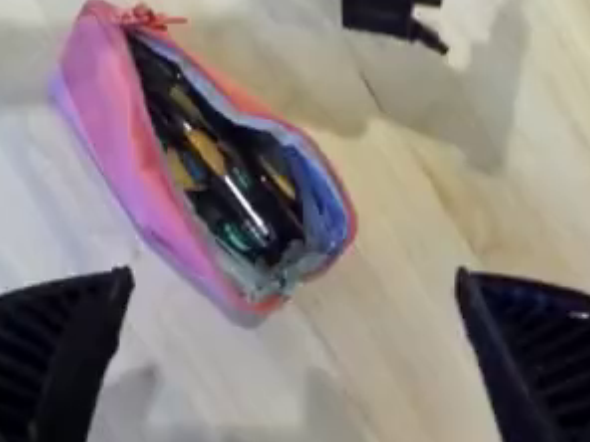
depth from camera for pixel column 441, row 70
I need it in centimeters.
That's 56.6 cm.
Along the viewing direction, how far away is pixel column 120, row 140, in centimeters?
Its depth is about 42.4 cm.
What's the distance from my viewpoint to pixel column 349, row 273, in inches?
Roughly 20.5 in from the viewpoint.
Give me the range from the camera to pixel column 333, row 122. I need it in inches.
Somewhere near 21.2 in.
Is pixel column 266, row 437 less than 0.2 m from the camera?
Nope.
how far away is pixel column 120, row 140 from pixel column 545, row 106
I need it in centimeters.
~34.2 cm
